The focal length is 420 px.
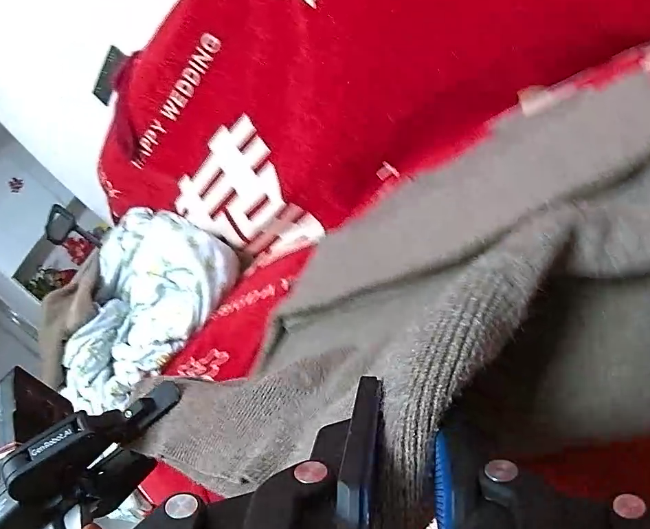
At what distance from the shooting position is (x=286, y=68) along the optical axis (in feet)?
2.099

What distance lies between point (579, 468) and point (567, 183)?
0.171 meters

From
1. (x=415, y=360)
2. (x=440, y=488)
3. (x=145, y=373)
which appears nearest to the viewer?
(x=440, y=488)

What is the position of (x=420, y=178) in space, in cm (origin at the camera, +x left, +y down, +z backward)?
(-11.4, -10.5, -49.6)

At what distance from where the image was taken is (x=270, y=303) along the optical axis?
66.3 cm

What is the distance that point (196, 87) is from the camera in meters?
0.779

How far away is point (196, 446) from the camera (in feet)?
0.748

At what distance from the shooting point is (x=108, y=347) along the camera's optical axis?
0.883 meters

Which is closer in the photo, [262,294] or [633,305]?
[633,305]

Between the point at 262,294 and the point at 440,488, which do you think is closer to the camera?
the point at 440,488

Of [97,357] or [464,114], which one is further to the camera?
[97,357]

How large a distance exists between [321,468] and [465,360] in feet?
0.173

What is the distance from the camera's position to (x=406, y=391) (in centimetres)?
10.3

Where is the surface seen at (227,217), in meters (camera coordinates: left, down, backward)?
(0.211, -0.101, -0.886)

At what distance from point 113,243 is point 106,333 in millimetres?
241

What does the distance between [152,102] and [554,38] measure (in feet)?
2.656

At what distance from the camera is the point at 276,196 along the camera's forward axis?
777mm

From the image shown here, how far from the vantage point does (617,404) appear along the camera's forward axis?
0.465 ft

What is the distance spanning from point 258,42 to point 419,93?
320mm

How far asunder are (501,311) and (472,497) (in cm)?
7.6

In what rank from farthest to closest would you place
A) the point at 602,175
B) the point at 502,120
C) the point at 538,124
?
the point at 502,120, the point at 538,124, the point at 602,175

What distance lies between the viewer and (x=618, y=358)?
5.95 inches

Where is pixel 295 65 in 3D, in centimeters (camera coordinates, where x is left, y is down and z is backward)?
(5.7, -31.5, -62.1)
